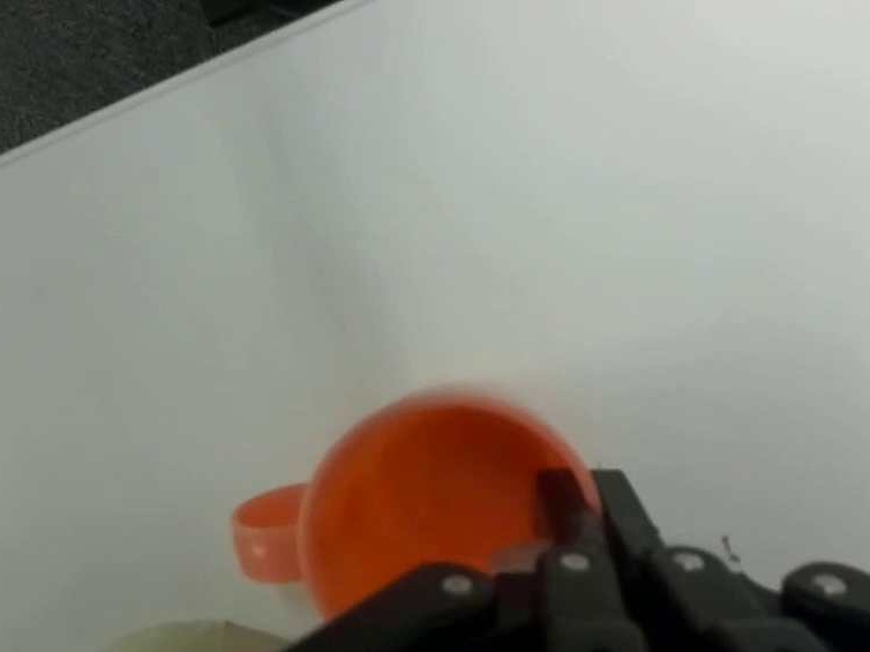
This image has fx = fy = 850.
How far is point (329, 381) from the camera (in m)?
0.195
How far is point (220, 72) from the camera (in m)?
0.180
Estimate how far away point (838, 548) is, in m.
0.184
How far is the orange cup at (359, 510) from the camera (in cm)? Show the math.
True size ≈ 7.8 cm
Edge pixels: (235, 545), (573, 451)
Apparent size = √((573 − 235)² + (545 − 451)²) = 351 px
Distance = focal length × true size / apparent size = 850 × 7.8 / 351 = 18.9 cm
